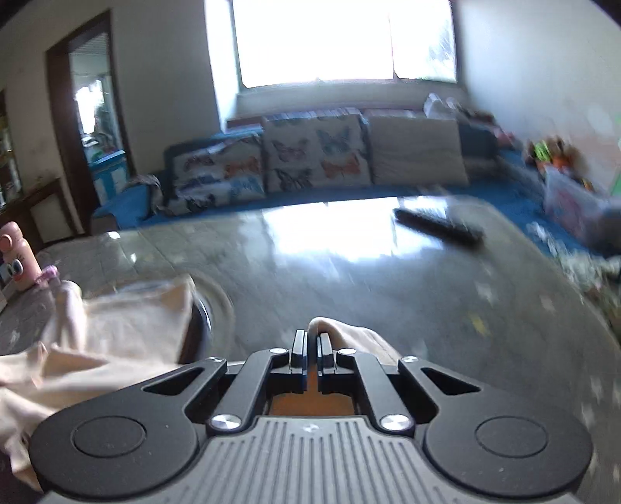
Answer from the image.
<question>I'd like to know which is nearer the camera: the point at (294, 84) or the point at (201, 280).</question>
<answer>The point at (201, 280).</answer>
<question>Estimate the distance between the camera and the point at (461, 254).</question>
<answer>~0.37 metres.</answer>
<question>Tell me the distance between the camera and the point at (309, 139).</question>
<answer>~1.58 metres.</answer>
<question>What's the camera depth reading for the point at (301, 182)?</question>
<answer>~1.64 metres.</answer>
